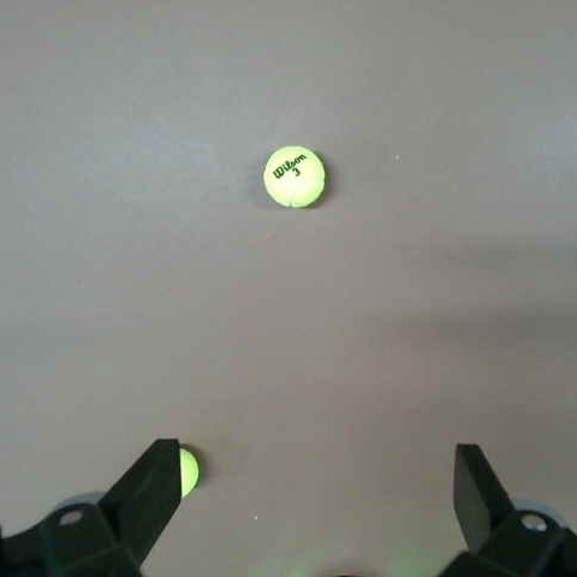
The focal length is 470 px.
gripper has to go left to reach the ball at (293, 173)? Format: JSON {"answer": true}
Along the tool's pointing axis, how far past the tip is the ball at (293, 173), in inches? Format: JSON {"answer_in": 14.0}
